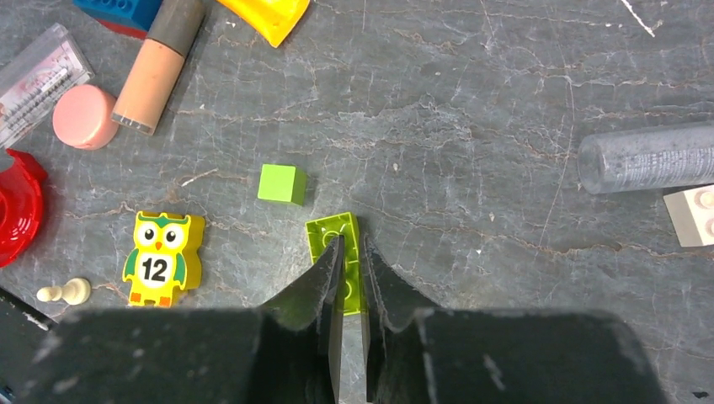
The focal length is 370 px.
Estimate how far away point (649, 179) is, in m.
0.198
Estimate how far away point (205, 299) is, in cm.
27.3
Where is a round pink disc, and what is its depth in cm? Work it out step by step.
Position in the image: (85, 128)
Edges: (57, 103), (116, 132)
Span in pixels = √((116 - 57)² + (132 - 103)²) = 66 px
Physical span ≈ 5.8 cm
Distance from the camera = focal length · physical span / span in pixels = 370 · 5.8 / 66 = 32.5 cm
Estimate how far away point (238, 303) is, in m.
0.267
